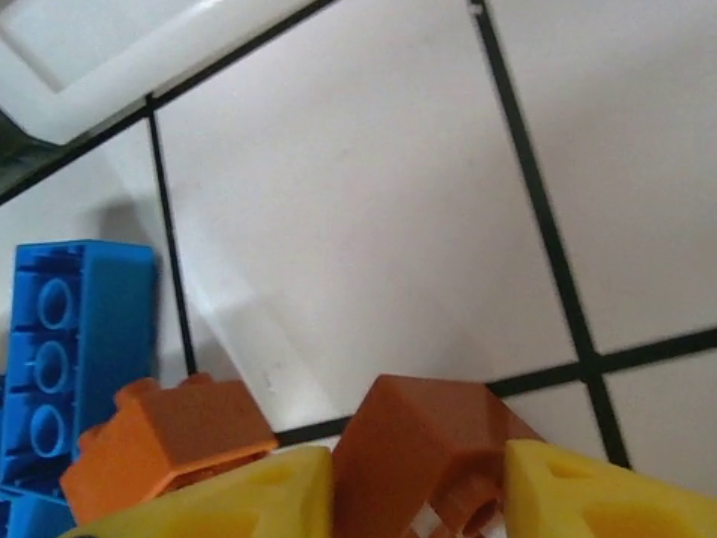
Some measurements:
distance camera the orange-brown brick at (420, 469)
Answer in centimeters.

Roughly 8.8 centimeters

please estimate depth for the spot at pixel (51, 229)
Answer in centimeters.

Roughly 19.8 centimeters

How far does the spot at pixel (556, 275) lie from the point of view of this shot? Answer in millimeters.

Roughly 111 millimeters

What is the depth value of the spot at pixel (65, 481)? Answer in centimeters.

Roughly 13.4 centimeters

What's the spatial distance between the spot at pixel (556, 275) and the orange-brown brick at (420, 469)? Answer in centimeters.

Roughly 4.6 centimeters

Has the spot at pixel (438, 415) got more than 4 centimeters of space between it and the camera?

Yes

